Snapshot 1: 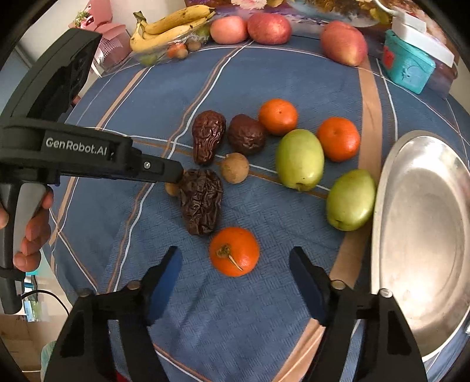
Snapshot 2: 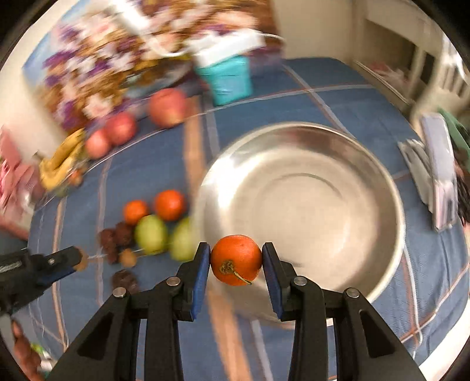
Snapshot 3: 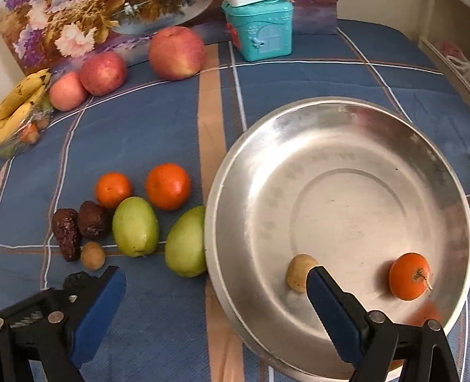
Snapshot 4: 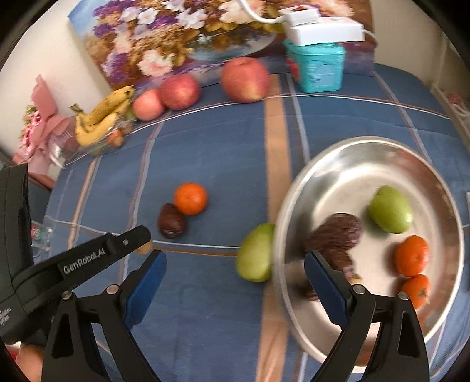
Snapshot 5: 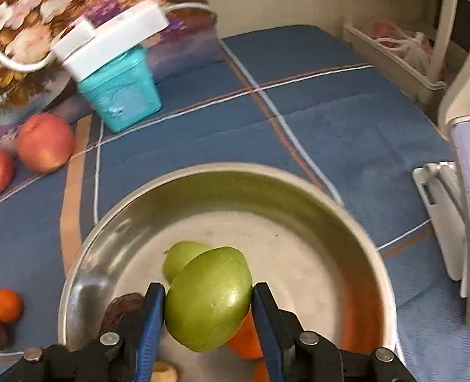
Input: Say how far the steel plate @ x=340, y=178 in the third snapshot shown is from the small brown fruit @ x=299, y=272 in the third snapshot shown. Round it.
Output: 9 centimeters
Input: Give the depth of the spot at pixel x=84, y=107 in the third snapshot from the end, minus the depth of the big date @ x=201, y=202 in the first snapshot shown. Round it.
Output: 16 centimeters
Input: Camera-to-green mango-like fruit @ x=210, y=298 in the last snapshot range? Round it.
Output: 10 centimeters
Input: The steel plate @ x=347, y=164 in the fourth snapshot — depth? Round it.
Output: 16 centimeters
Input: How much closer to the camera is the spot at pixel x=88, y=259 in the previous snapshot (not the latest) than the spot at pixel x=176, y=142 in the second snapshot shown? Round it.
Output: 20 centimeters
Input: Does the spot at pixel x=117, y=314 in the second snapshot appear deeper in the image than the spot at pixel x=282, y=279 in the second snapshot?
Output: no
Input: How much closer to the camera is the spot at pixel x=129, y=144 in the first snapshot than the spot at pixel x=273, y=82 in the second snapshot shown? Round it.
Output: 22 centimeters
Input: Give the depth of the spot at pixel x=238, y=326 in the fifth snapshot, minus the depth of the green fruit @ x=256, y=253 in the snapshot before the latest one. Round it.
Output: -3 centimeters
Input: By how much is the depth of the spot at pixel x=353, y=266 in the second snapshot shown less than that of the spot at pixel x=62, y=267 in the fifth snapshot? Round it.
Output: 4 centimeters
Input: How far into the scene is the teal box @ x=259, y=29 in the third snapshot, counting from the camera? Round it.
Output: 23 centimeters
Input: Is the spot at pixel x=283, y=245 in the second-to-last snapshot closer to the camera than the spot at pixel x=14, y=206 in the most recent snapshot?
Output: yes
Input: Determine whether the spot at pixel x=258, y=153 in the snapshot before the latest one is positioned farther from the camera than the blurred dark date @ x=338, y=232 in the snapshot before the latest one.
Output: yes
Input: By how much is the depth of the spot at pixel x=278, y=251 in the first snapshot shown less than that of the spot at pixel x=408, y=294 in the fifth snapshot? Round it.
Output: 2 centimeters
